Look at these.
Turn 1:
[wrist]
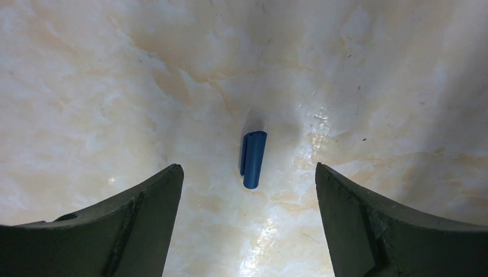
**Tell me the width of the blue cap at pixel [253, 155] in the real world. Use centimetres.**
Close to 1.4 cm.

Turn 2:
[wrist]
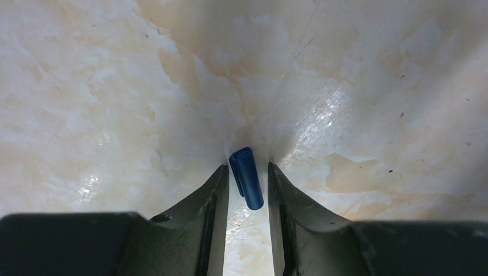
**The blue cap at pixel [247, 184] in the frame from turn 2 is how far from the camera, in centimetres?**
It's about 14.7 cm away.

